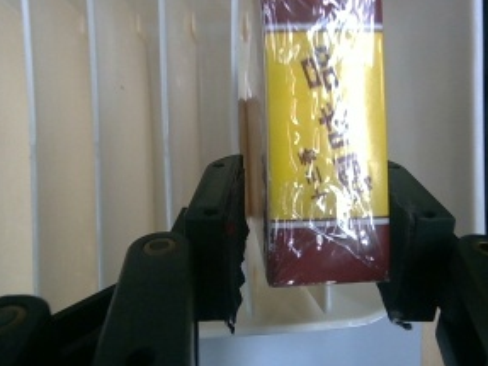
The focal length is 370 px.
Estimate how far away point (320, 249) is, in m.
0.082
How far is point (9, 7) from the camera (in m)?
0.155
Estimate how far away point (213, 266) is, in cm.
7.6
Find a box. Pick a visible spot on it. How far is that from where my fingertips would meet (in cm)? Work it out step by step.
Where the fingertips would meet: at (300, 200), depth ~ 11.4 cm
Box: at (325, 142), depth ~ 7.2 cm
Ahead = object depth - fingertip depth = 7.2 - 11.4 = -4.2 cm
Right of the fingertips ~ 0.1 cm
Down from the fingertips ~ -1.4 cm
Total distance = sqrt(ahead**2 + right**2 + down**2) = sqrt((-4.2)**2 + 0.1**2 + (-1.4)**2) = 4.4 cm
